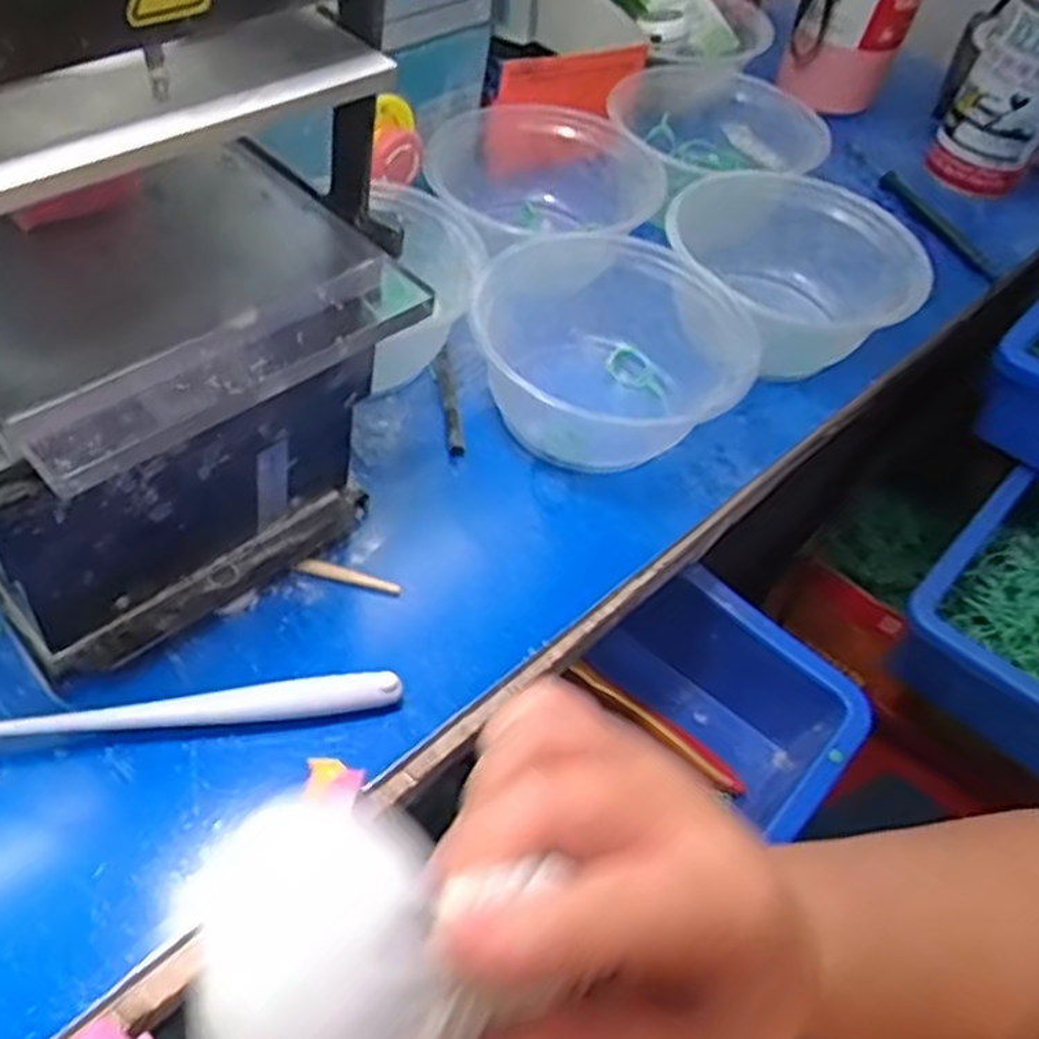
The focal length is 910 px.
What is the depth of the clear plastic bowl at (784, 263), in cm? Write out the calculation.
Edge pixels: (712, 174), (842, 360)
Actual size ≈ 12.6 cm
Size in the image = sqrt((842 - 712)^2 + (360 - 174)^2) = 227 px
Distance from the camera = focal length * actual size / size in the image = 910 * 12.6 / 227 = 50.5 cm
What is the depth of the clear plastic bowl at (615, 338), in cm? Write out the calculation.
Edge pixels: (476, 340), (761, 340)
Actual size ≈ 14.3 cm
Size in the image = 761 - 476 = 285 px
Distance from the camera = focal length * actual size / size in the image = 910 * 14.3 / 285 = 45.7 cm
